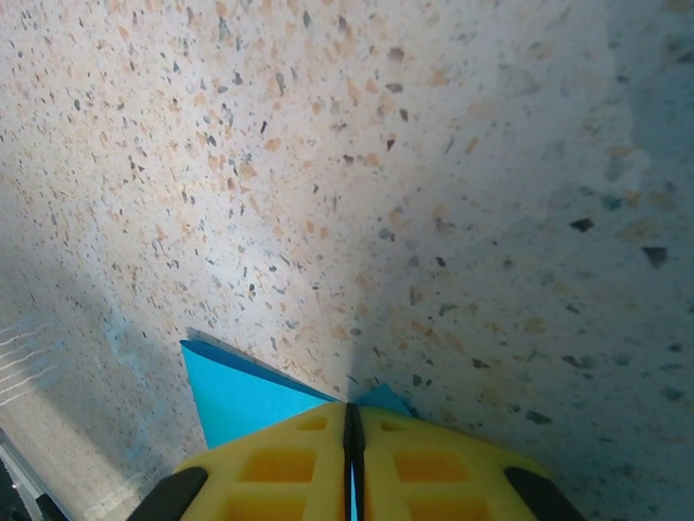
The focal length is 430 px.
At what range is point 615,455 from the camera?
6.1cm

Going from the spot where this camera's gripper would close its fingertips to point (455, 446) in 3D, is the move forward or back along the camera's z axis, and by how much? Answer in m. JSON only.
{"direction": "back", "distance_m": 0.025}

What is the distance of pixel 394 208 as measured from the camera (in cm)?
6.9

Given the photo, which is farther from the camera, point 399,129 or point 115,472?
point 115,472

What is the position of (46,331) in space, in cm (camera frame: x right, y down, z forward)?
(-16.6, 3.7, 23.1)

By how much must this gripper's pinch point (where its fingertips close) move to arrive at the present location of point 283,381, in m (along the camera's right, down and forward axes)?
(-0.018, -0.006, 0.012)

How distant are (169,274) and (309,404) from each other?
0.056m

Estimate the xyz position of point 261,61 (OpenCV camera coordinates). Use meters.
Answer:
(-0.015, -0.036, 0.074)

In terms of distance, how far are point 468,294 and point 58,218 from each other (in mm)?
161

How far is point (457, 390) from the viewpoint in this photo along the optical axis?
74 millimetres

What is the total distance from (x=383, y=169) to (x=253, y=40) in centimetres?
3.3

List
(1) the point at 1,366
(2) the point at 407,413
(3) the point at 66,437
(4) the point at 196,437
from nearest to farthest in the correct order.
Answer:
(2) the point at 407,413, (4) the point at 196,437, (3) the point at 66,437, (1) the point at 1,366

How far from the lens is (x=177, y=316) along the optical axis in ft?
0.422

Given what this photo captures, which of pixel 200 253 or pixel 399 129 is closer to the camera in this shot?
pixel 399 129

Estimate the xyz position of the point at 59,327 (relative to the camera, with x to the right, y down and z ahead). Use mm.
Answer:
(-146, 31, 212)

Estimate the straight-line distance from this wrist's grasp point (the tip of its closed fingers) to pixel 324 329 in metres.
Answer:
0.022

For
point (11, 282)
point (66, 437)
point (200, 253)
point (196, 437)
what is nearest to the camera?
point (200, 253)

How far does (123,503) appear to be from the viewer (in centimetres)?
26.8

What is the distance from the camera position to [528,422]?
0.068m

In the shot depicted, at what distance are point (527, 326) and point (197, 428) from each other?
128 mm

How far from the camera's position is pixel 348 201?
0.242ft

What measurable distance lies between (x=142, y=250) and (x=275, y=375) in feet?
0.189

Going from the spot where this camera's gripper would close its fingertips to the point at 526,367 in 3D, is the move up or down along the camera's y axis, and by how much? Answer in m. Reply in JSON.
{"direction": "up", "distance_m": 0.019}

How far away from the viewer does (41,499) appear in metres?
0.488

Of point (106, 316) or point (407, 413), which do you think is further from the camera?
point (106, 316)

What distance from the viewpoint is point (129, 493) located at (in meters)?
0.248

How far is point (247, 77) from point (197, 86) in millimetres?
15
